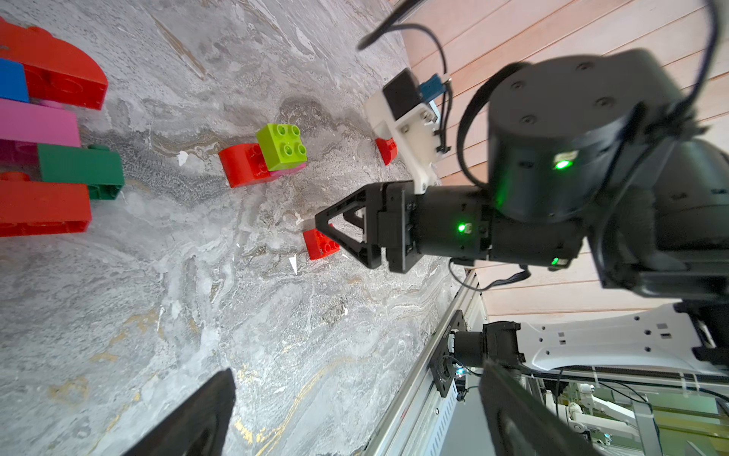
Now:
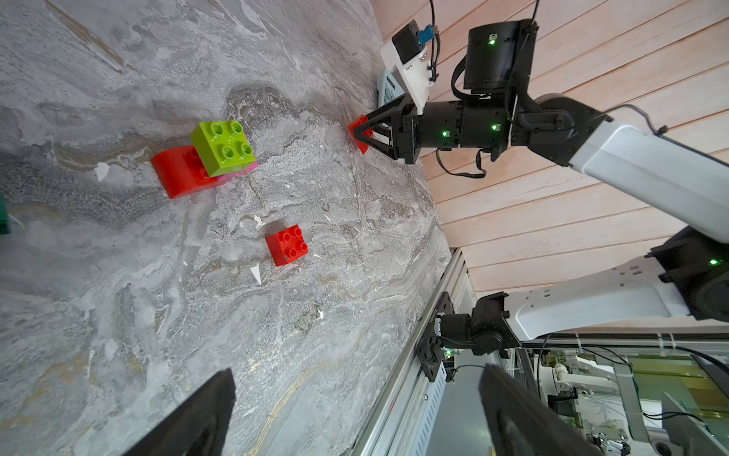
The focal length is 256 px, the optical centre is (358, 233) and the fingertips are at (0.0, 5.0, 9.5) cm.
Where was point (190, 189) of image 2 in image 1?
[247, 182]
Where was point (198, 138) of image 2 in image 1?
[264, 136]
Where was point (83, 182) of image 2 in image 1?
[168, 166]
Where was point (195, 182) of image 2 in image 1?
[252, 176]
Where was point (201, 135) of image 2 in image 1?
[268, 133]
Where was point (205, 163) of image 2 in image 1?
[267, 159]
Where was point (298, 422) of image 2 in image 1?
[320, 410]
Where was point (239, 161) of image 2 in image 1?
[295, 159]
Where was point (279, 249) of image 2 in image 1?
[314, 245]
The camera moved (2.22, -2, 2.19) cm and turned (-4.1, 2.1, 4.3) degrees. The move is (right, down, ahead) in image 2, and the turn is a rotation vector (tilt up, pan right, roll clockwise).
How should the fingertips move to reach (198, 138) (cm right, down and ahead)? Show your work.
In image 1: (264, 136)
Lens distortion: small
Without the rotation = (264, 136) rotated by (4.1, -2.1, -4.3) degrees = (242, 121)
Disparity in x = 242 − 198 = 44 px
Pixels from centre = 242 − 358 = -116 px
Depth = (focal length × move right − pixels from centre × move ahead) / disparity = (256 × 2.22 − (-116) × 2.19) / 44 = (568.32 − (-254.04)) / 44 = 822.36 / 44 = 18.7 cm
Right of the camera ≈ -11.7 cm
Down from the camera ≈ -6.5 cm
Offset = (right, down, depth) − fingertips = (-11.7, -6.5, 18.7) − (0.0, 5.0, 9.5) = (-11.7, -11.5, 9.2) cm
Would closing now pinch that exact spot? no
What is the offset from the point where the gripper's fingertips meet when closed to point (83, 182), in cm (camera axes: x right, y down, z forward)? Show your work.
In image 1: (168, 166)
Lens distortion: small
Without the rotation = (168, 166) rotated by (4.1, -2.1, -4.3) degrees = (144, 159)
Disparity in x = 144 − 83 = 61 px
Pixels from centre = 144 − 358 = -214 px
Depth = (focal length × move right − pixels from centre × move ahead) / disparity = (256 × 2.22 − (-214) × 2.19) / 61 = (568.32 − (-468.66)) / 61 = 1036.98 / 61 = 17.0 cm
Right of the camera ≈ -18.3 cm
Down from the camera ≈ -3.2 cm
Offset = (right, down, depth) − fingertips = (-18.3, -3.2, 17.0) − (0.0, 5.0, 9.5) = (-18.3, -8.2, 7.5) cm
Would closing now pinch that exact spot? no
